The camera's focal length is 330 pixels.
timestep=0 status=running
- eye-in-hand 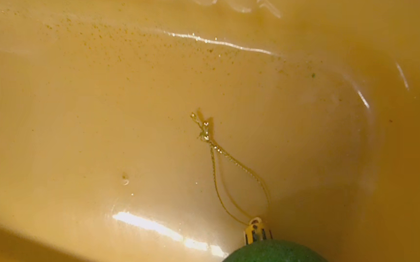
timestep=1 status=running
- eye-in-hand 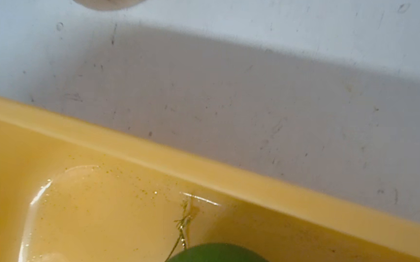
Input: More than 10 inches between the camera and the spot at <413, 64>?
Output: no
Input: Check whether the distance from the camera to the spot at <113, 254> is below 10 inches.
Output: yes
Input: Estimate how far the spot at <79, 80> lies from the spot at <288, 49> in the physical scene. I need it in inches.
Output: That's roughly 3.7 inches.
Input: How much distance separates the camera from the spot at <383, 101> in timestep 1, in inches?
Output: Approximately 5.2 inches.
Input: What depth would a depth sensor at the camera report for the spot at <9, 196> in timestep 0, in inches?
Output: I'd estimate 6.7 inches.
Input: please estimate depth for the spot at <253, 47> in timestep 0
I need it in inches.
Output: 5.5 inches from the camera.
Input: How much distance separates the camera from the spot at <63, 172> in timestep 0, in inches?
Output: Its depth is about 6.4 inches.
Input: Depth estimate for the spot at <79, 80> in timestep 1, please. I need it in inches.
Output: The camera is 6.1 inches from the spot at <79, 80> in timestep 1.
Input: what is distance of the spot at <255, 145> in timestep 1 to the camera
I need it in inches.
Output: 5.5 inches or so.
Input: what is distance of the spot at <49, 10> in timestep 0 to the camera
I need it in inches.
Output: That's 6.1 inches.
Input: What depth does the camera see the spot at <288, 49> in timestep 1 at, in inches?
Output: About 5.5 inches from the camera.
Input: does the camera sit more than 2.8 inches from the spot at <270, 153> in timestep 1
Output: yes
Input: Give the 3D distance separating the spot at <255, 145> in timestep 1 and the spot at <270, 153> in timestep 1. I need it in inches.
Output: They're about 0.3 inches apart.
